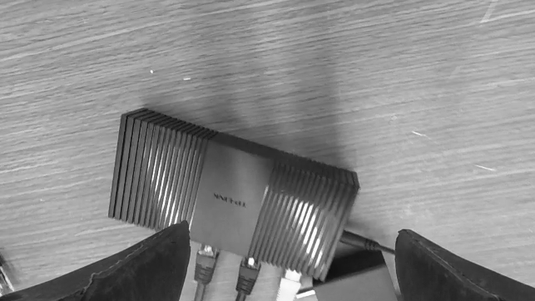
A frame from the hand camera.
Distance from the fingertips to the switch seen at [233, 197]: 7 centimetres.
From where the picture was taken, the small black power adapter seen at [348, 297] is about 23 centimetres away.
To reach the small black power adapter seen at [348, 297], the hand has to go right.
